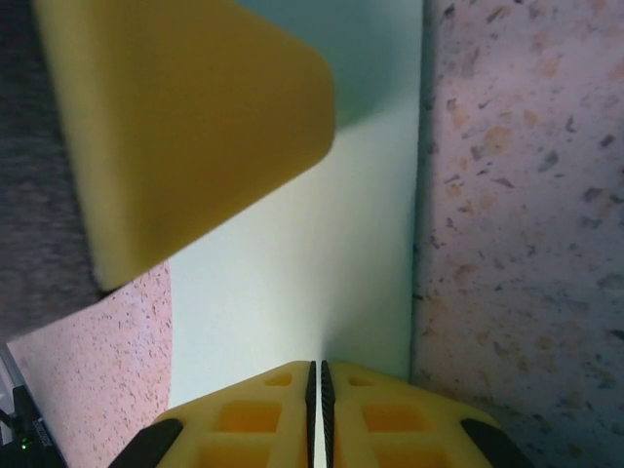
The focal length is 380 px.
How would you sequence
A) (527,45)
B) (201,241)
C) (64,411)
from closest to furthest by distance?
(527,45)
(201,241)
(64,411)

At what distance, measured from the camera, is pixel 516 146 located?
0.064 metres

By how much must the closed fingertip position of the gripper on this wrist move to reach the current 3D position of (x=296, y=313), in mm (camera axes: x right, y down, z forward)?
(-6, -14, 11)

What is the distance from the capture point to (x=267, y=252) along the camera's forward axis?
0.355 ft

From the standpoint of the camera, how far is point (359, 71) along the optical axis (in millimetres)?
82

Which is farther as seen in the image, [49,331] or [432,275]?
[49,331]

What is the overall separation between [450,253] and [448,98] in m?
0.029

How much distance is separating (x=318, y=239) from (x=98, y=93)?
6.5 centimetres

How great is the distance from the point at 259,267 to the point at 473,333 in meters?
0.061

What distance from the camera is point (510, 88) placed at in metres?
0.063

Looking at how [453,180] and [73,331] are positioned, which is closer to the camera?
[453,180]

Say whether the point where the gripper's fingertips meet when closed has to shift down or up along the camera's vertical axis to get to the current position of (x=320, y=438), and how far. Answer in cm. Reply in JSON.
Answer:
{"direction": "down", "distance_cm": 2.0}

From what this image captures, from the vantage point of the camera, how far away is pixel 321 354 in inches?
3.92

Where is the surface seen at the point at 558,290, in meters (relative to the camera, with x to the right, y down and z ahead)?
(0.040, 0.009, 0.062)

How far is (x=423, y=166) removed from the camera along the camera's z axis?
2.97 inches

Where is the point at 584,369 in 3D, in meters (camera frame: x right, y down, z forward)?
(0.044, 0.021, 0.061)

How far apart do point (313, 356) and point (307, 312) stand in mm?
12

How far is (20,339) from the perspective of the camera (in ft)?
1.363

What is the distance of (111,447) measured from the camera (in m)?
0.238

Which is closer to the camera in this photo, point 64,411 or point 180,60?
point 180,60

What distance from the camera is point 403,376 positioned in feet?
0.275

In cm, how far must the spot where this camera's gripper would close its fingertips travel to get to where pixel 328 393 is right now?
1.7

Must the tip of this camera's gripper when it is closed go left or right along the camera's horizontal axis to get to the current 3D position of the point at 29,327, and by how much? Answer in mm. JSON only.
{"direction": "left", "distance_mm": 31}

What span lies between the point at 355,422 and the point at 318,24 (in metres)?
0.084

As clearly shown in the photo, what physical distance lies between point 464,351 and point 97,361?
0.235m

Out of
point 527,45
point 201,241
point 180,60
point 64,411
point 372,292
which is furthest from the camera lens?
point 64,411

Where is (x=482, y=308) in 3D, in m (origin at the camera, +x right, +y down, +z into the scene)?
(0.032, 0.013, 0.071)
